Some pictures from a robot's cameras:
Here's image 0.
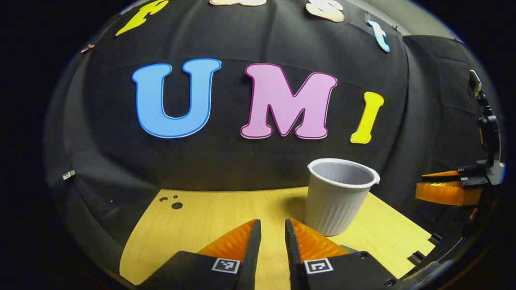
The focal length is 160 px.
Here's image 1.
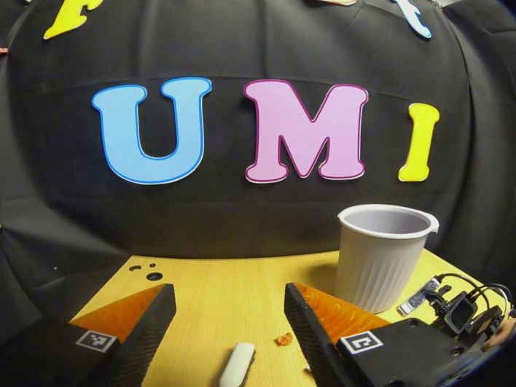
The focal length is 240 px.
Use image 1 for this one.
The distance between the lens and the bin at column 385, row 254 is 13.3 inches.
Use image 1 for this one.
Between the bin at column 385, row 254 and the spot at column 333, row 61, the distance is 18.7 inches.
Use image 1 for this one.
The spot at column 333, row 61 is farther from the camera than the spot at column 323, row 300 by 13.1 inches.
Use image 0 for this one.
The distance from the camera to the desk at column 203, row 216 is 16.4 inches.
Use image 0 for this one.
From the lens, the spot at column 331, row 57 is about 15.2 inches away.
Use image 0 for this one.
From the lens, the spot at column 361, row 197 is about 11.2 inches away.
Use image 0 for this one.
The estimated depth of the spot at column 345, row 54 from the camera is 15.0 inches.
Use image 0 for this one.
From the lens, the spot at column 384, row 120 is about 19.4 inches away.
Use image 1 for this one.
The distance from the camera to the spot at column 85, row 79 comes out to 14.6 inches.
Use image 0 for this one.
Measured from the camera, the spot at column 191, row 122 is 16.3 inches away.
